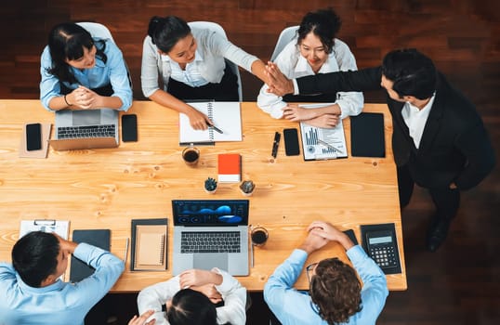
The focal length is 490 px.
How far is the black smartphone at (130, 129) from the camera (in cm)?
261.5
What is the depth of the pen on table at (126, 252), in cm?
238.9
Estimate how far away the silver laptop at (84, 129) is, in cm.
260.5
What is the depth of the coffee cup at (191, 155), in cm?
252.9
